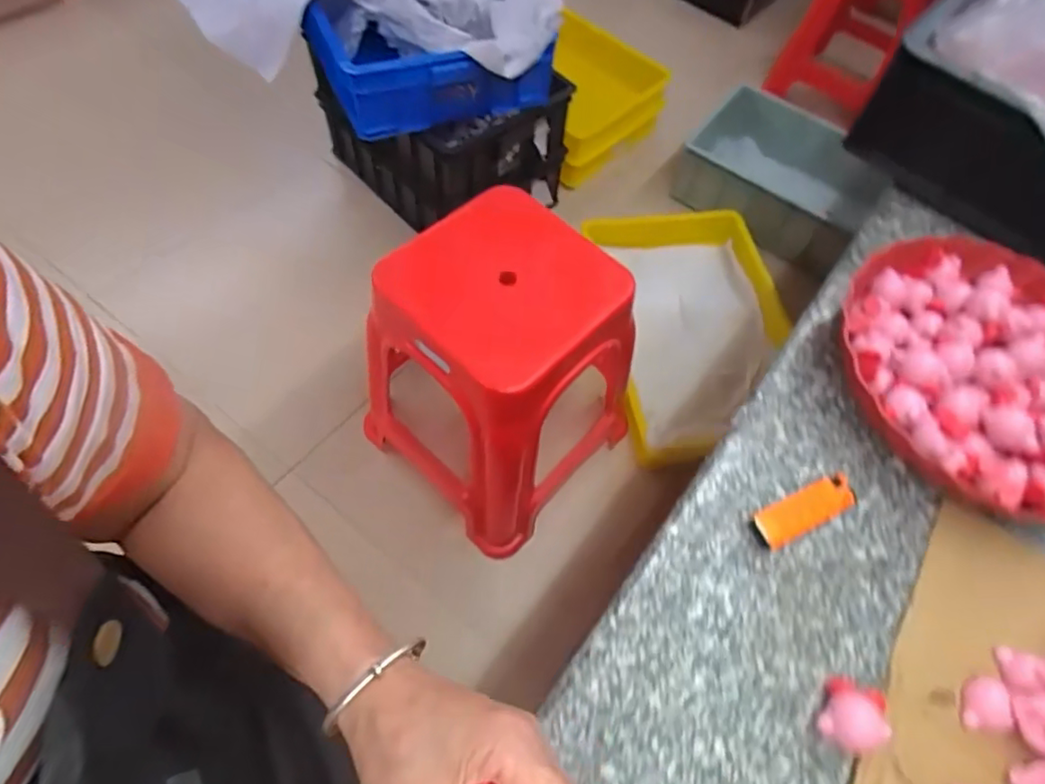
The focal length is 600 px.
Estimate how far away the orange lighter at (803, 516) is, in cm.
40.8
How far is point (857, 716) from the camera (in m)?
0.33
